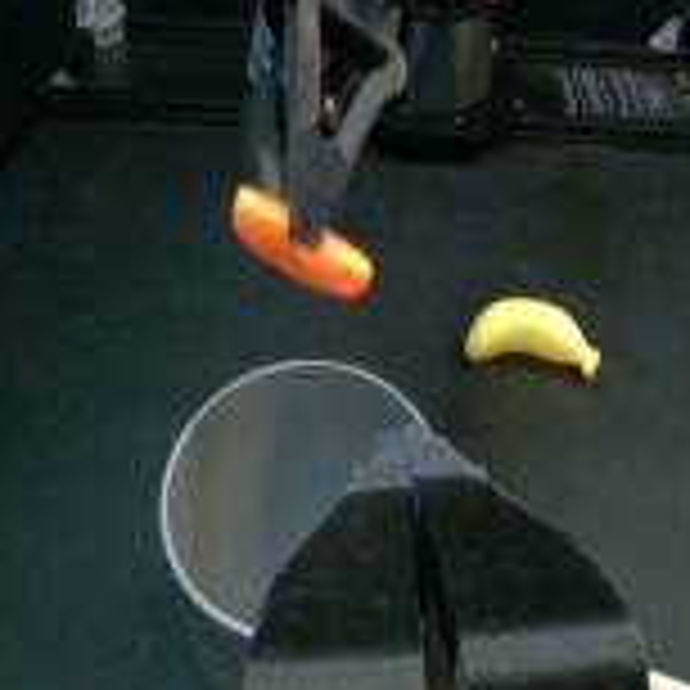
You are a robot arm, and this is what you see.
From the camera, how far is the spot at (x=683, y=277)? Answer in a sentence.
The distance from the camera to the spot at (x=683, y=277) comes out to 23.9 inches.
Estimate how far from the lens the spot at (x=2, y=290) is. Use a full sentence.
The estimated depth of the spot at (x=2, y=290) from the camera is 24.7 inches.
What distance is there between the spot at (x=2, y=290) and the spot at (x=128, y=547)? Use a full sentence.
The direct distance between the spot at (x=2, y=290) and the spot at (x=128, y=547) works out to 11.0 inches.
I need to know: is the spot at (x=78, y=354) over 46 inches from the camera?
No.
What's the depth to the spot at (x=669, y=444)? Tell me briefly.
The spot at (x=669, y=444) sits 19.3 inches from the camera.
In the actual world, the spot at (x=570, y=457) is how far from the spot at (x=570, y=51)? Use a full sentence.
The segment joining the spot at (x=570, y=457) and the spot at (x=570, y=51) has a length of 21.8 inches.
